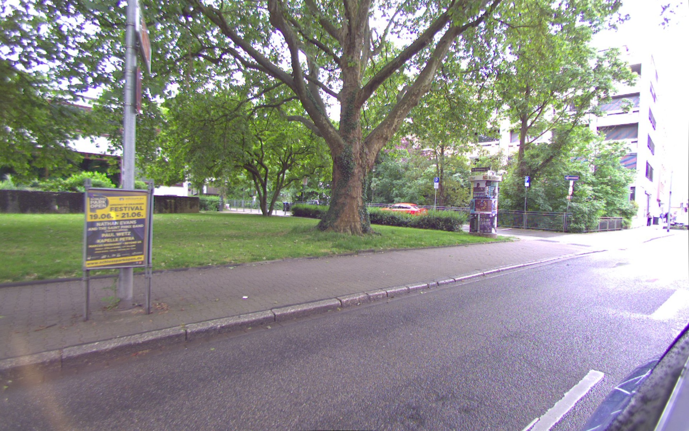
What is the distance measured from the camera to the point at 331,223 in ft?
39.8

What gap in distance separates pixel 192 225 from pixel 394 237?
847 cm

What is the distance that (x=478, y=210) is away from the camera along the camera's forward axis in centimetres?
1642

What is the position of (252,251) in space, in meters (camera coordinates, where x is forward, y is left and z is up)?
(8.71, 2.15, -0.95)

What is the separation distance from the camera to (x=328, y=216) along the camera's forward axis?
12378 mm

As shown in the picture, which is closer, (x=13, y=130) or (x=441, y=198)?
(x=13, y=130)

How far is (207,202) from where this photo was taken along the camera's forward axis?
33847 millimetres

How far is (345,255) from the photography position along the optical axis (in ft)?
31.0

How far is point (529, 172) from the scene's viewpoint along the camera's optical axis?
79.1 feet

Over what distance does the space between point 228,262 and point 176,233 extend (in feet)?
17.2

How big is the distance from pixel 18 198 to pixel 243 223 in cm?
1327

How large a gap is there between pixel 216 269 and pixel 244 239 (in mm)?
3911

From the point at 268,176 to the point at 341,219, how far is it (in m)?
19.8

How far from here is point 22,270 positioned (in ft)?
19.0

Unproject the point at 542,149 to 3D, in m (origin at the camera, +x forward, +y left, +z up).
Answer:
(26.10, -14.82, 4.38)

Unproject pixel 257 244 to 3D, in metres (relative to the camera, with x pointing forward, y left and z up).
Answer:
(9.81, 2.27, -0.87)

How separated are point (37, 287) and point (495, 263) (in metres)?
9.68

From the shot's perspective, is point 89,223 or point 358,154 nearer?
point 89,223

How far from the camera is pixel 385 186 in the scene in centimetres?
3712

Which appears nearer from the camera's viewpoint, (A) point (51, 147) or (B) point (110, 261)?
(B) point (110, 261)

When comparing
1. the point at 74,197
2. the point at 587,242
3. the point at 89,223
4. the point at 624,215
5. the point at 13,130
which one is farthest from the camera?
the point at 624,215

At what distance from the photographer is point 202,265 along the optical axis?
7332 mm

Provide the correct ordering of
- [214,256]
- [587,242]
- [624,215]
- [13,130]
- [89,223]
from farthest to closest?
[624,215] > [587,242] > [13,130] > [214,256] > [89,223]
